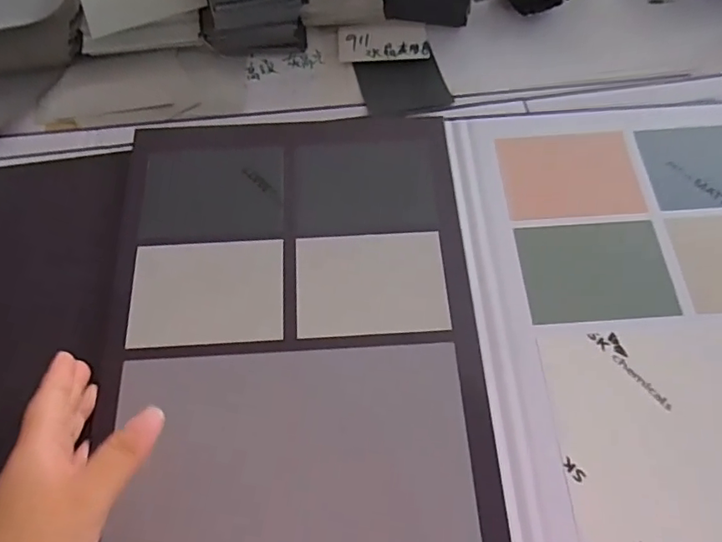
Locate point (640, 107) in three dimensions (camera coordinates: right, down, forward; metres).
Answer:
(0.247, -0.144, 0.474)

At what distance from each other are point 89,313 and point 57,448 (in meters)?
0.154

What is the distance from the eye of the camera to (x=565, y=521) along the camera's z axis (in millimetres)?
333

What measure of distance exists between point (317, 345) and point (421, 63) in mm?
305

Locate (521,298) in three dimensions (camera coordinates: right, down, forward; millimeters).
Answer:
(118, 20, 395)

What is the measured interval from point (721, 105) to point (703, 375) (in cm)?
25.7

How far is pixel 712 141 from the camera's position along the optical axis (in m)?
0.453

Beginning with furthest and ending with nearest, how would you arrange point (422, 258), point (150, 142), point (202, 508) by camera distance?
point (150, 142), point (422, 258), point (202, 508)

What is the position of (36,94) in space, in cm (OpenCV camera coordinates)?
(-30.5, -16.5, 50.5)

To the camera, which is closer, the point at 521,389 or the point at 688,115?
the point at 521,389

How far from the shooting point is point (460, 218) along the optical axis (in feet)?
1.390

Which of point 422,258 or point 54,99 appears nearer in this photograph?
point 422,258

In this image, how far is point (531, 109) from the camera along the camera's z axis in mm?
480

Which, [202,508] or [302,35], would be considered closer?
[202,508]

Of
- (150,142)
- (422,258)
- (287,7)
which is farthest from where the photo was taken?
(287,7)

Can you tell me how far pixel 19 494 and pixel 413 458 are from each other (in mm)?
224

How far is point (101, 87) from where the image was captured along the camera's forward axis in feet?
1.667

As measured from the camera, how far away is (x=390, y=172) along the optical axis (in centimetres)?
44.1

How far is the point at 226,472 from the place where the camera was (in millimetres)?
360

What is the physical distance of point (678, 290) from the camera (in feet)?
1.314

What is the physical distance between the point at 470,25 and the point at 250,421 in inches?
17.12

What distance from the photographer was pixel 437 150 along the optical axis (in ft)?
1.479

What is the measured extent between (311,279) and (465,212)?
0.134 meters
